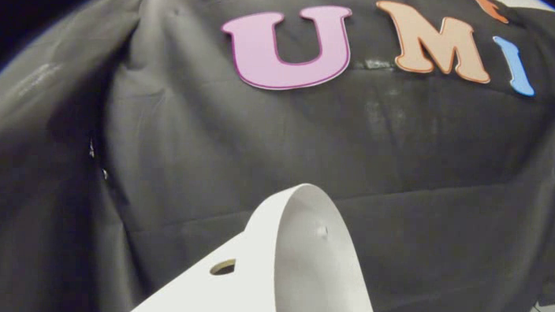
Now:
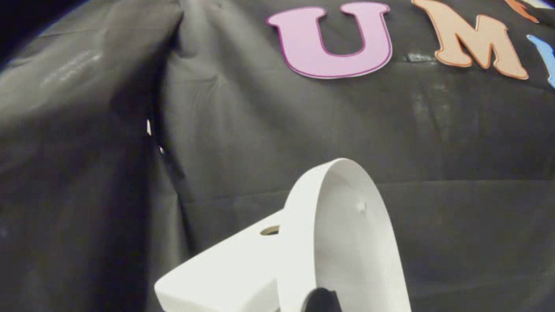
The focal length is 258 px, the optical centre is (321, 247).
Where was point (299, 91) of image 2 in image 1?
[250, 104]
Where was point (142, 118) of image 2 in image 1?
[84, 139]
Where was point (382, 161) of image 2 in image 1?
[337, 175]
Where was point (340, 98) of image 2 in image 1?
[292, 109]
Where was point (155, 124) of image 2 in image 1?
[98, 145]
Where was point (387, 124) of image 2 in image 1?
[341, 137]
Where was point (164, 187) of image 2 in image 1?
[109, 215]
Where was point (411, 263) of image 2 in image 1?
[372, 278]
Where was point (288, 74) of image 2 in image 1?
[239, 85]
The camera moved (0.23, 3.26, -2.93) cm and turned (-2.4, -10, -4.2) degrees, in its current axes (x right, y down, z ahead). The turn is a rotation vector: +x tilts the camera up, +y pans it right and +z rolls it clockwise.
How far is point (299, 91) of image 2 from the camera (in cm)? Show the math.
Match in image 1: (250, 104)
Lens distortion: too large to triangulate
Depth ≈ 50.5 cm
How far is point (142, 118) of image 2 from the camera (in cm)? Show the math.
Match in image 1: (84, 139)
Lens distortion: too large to triangulate
Depth ≈ 42.8 cm
